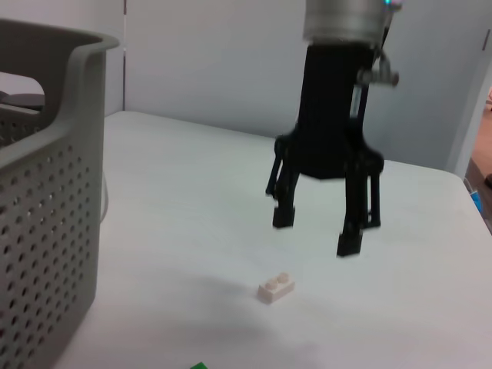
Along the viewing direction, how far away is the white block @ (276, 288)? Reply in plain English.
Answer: Close to 38.9 cm.
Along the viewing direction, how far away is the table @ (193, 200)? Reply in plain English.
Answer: Close to 55.0 cm.
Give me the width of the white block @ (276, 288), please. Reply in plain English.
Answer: That'd be about 1.7 cm.
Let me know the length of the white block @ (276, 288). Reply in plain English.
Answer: Roughly 3.1 cm at its longest.
